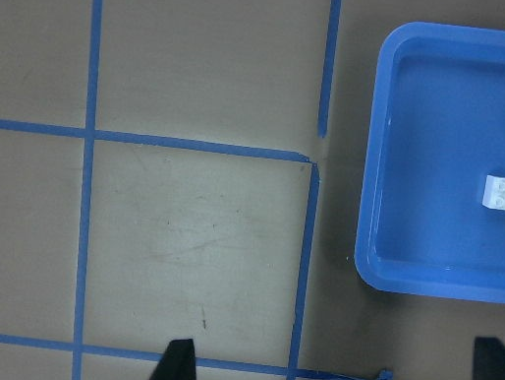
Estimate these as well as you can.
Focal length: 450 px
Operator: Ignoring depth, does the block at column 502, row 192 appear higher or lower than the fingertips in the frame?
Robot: higher
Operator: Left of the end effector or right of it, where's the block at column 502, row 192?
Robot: right
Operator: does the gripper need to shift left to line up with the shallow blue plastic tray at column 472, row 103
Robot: no
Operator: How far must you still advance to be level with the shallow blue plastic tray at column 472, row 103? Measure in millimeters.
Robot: 321 mm
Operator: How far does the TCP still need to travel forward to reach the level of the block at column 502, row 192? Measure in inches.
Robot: 11.9 in
